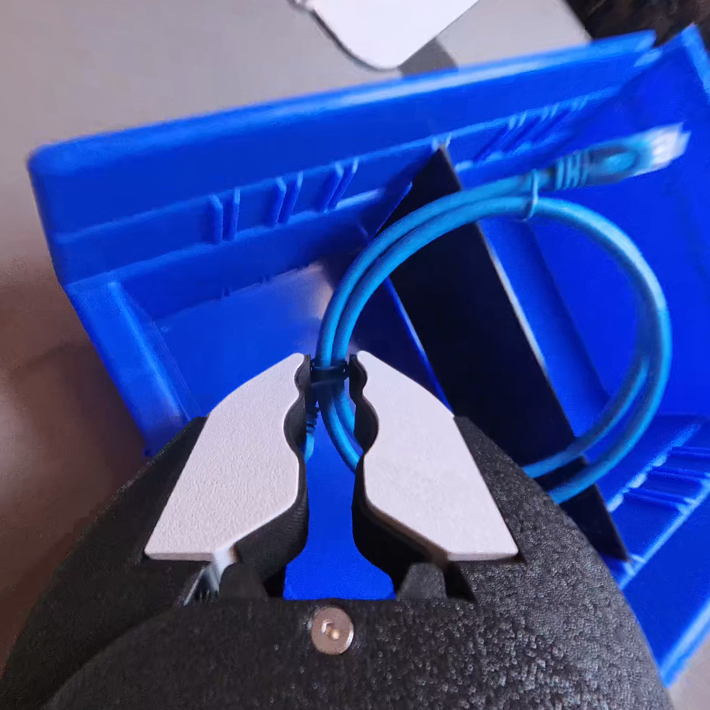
(1) Compute the depth of the blue bin located at column 192, row 171 in camera coordinates.
1. 20 centimetres 2. 10 centimetres
Solution: 2
(2) Estimate the camera's range to the spot at pixel column 425, row 113.
1. 13 centimetres 2. 26 centimetres 3. 19 centimetres
Solution: 1
(3) Assess if the spot at pixel column 281, row 419 is at a larger distance from the camera than the spot at pixel column 89, row 12.
1. Yes 2. No
Solution: 2
